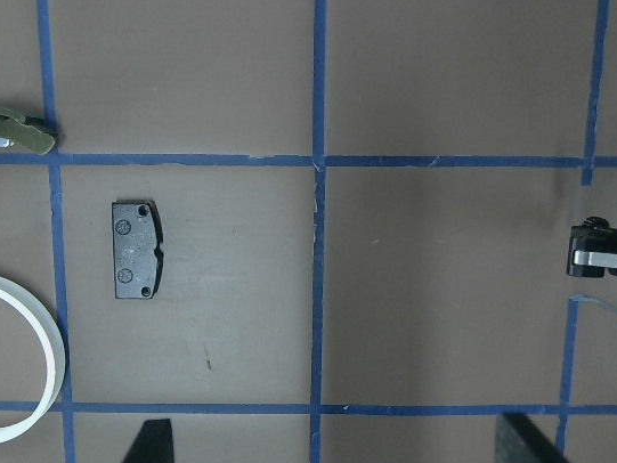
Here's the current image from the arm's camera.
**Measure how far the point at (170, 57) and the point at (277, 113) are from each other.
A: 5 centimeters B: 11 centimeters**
B

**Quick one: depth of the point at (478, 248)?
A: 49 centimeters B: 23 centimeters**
A

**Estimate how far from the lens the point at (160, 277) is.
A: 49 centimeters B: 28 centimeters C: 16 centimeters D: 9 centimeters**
A

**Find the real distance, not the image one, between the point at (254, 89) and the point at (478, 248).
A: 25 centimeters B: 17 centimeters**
A

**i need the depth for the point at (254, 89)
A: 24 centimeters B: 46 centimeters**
B

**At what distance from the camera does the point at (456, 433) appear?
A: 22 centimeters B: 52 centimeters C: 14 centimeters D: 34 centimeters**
B

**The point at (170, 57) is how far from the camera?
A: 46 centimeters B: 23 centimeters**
A

